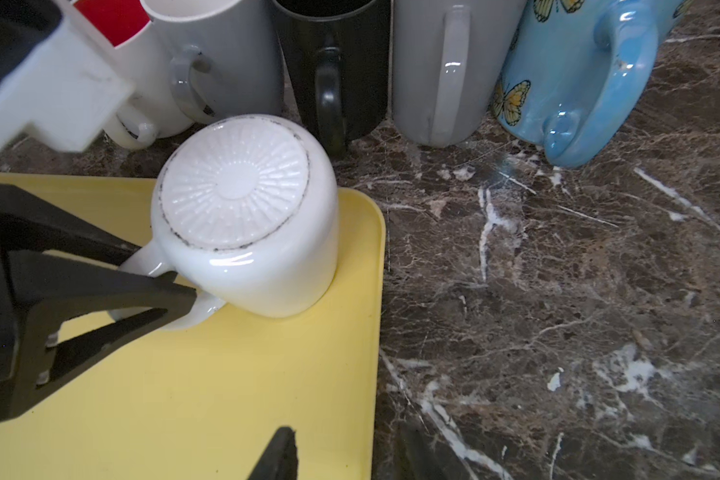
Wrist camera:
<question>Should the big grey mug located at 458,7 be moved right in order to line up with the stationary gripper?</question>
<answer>No.</answer>
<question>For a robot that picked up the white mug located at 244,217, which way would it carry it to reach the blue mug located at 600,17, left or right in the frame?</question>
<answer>Right.</answer>
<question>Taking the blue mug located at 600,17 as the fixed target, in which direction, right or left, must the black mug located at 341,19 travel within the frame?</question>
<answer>Right.</answer>
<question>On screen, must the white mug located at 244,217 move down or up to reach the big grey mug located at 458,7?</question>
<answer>Up.</answer>
